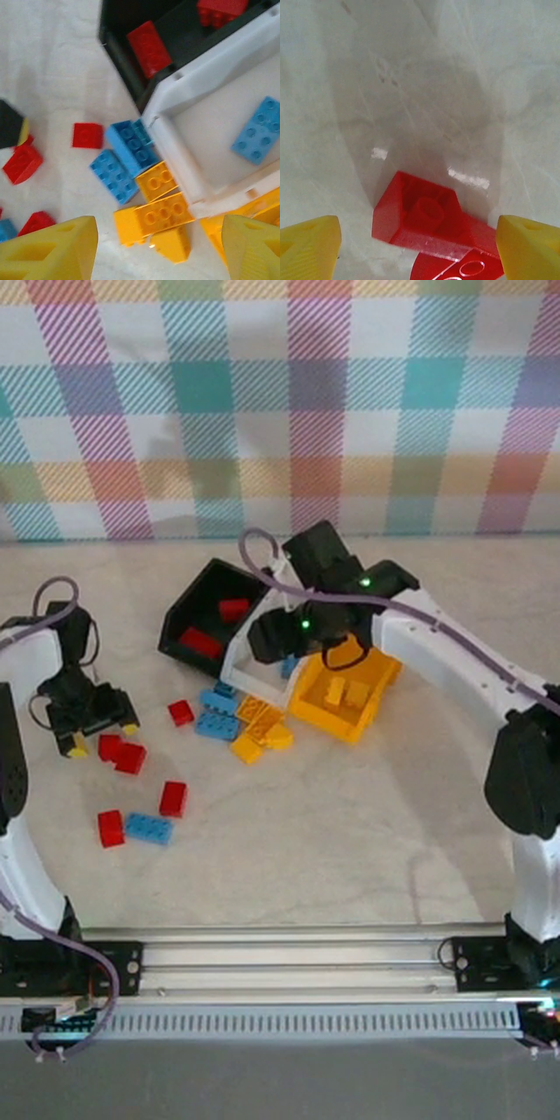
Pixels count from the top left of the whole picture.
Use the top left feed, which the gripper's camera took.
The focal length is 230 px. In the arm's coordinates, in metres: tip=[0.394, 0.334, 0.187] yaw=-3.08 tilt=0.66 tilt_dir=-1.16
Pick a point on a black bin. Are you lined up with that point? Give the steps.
Black bin: at (120, 41)
Going straight down, the gripper lands at: (193, 197)
Error right in the image ≈ -0.079 m
Error up in the image ≈ 0.176 m
Image right, in the arm's axes = (cos(yaw), sin(yaw)) = (cos(-3.08), sin(-3.08)) = (-0.998, -0.062)
Image up, in the arm's axes = (-sin(yaw), cos(yaw)) = (0.062, -0.998)
Move = error right · image right + error up · image up = -0.079 · (-0.998, -0.062) + 0.176 · (0.062, -0.998) = (0.090, -0.171) m
New position = tip + move = (0.394, 0.334) + (0.090, -0.171) = (0.484, 0.163) m
Length of the move = √(0.090² + (-0.171)²) = 0.193 m
Lined up (within 0.02 m)? 0.193 ≥ 0.02, so no
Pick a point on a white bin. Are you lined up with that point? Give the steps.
White bin: at (187, 111)
Going straight down, the gripper lands at: (193, 197)
Error right in the image ≈ -0.008 m
Error up in the image ≈ 0.096 m
Image right, in the arm's axes = (cos(yaw), sin(yaw)) = (cos(-3.08), sin(-3.08)) = (-0.998, -0.062)
Image up, in the arm's axes = (-sin(yaw), cos(yaw)) = (0.062, -0.998)
Move = error right · image right + error up · image up = -0.008 · (-0.998, -0.062) + 0.096 · (0.062, -0.998) = (0.014, -0.095) m
New position = tip + move = (0.394, 0.334) + (0.014, -0.095) = (0.408, 0.239) m
Length of the move = √(0.014² + (-0.095)²) = 0.096 m
Lined up (within 0.02 m)? 0.096 ≥ 0.02, so no
